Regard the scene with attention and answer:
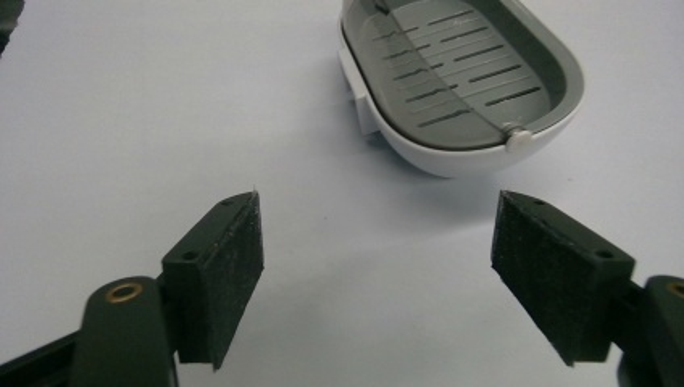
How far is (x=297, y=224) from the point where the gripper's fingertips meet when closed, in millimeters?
49

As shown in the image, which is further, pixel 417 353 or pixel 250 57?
pixel 250 57

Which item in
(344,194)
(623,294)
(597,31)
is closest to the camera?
(623,294)

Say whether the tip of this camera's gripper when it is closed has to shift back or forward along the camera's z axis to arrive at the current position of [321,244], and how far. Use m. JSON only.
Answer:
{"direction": "forward", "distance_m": 0.035}

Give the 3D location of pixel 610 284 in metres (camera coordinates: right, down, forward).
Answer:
(0.052, 0.018, 0.067)

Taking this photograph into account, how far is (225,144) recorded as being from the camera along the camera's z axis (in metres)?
0.173

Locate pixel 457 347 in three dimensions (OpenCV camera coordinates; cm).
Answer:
(4.3, 5.7, 13.0)

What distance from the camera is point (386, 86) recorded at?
16.3 cm

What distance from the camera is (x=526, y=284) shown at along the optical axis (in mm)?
87

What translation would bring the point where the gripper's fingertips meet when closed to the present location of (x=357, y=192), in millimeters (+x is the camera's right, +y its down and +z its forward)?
(-2, -8, 52)

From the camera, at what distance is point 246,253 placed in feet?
0.284

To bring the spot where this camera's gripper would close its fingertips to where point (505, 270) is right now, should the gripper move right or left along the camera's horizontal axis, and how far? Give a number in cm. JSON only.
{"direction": "right", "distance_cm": 3.5}

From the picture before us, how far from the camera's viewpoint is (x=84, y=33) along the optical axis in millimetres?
212

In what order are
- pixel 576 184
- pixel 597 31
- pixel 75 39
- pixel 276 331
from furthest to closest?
pixel 597 31 → pixel 75 39 → pixel 576 184 → pixel 276 331

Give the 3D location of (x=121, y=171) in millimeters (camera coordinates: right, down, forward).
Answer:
(-100, -10, 158)

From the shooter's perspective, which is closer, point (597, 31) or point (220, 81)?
point (220, 81)

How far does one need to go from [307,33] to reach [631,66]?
0.796 ft

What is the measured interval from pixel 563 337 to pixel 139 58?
0.237 m

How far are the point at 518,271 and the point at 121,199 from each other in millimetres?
154

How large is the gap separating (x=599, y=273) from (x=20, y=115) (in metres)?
0.237

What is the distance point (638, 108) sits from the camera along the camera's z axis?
231 millimetres

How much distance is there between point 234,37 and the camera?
0.738 ft

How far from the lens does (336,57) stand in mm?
225

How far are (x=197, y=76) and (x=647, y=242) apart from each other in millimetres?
250

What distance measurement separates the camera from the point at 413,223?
0.159 metres

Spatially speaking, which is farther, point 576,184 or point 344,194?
point 576,184
